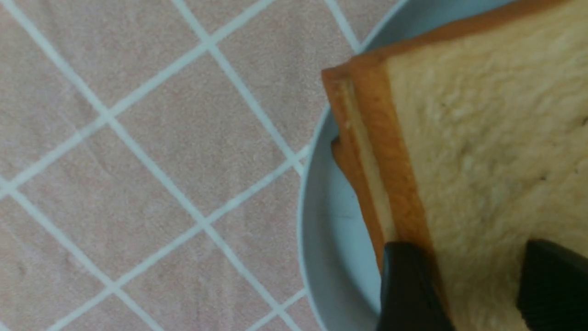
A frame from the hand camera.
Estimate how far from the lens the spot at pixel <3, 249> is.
5.9 in
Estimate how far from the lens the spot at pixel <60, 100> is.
5.5 in
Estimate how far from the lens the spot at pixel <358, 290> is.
7.2 in
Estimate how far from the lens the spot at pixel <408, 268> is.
3.8 in
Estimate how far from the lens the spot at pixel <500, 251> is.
4.1 in
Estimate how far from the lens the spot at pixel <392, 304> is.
3.3 in
